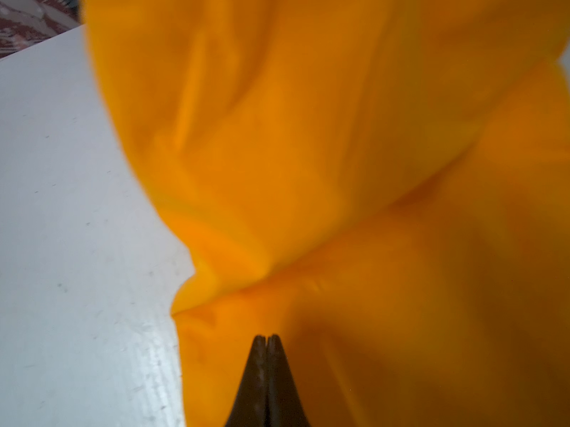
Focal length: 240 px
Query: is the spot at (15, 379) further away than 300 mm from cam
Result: No.
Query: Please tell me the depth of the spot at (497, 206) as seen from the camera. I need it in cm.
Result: Around 13.1 cm.
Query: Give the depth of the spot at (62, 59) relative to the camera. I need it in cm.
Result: Around 26.1 cm.
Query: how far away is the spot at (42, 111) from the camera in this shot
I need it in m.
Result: Around 0.229 m.
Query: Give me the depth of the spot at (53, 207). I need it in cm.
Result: Around 18.5 cm.
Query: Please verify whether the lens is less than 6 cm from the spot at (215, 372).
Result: No.
